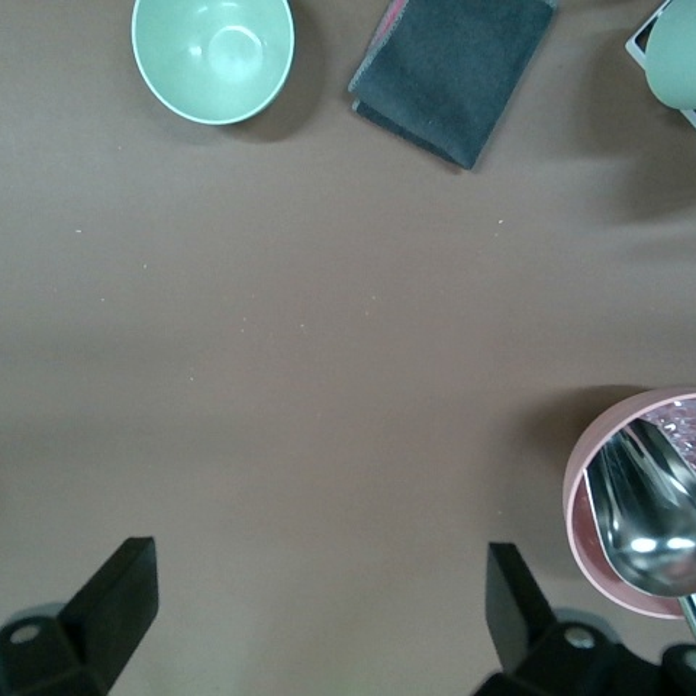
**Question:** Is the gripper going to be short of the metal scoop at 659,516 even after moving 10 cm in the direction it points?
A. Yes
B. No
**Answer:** A.

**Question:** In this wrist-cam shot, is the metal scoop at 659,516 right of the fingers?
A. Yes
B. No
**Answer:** A.

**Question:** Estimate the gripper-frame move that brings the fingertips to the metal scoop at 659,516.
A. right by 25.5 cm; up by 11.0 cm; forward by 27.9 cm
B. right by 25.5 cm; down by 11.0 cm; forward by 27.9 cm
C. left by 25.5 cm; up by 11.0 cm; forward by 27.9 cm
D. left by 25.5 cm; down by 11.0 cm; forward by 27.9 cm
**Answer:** B.

